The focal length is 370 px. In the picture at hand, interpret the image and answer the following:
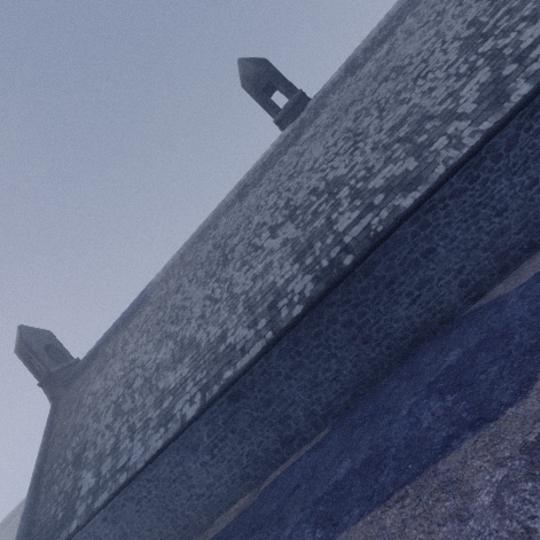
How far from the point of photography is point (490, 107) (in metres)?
8.63

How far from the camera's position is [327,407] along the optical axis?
34.7 feet

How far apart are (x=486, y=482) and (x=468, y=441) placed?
87 cm

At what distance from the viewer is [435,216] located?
29.8ft

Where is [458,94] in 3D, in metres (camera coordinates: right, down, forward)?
(5.19, -4.85, 9.64)

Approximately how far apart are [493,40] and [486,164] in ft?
13.1

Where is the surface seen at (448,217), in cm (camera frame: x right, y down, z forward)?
(454, -135, 900)

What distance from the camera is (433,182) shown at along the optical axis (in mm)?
8836

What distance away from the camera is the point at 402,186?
31.4 feet

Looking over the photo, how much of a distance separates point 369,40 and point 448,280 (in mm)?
11257

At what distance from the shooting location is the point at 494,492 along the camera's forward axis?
4224 millimetres

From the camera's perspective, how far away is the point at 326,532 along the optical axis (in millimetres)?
6437

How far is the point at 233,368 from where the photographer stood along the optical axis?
11291 millimetres

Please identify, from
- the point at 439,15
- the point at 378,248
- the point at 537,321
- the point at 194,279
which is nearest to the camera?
the point at 537,321

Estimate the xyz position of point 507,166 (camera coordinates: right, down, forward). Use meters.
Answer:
(5.75, -2.51, 8.47)

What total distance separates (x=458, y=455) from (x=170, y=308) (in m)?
13.1

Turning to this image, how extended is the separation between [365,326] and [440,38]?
9.71 meters

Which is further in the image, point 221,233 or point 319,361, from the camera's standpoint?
point 221,233

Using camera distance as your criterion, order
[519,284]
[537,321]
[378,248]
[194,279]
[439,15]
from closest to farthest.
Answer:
[537,321]
[519,284]
[378,248]
[439,15]
[194,279]

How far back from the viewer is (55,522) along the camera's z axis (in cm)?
1490

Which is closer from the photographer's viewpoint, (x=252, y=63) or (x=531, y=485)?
(x=531, y=485)

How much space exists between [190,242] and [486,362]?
1436cm

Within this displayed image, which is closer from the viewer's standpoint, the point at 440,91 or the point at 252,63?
the point at 440,91
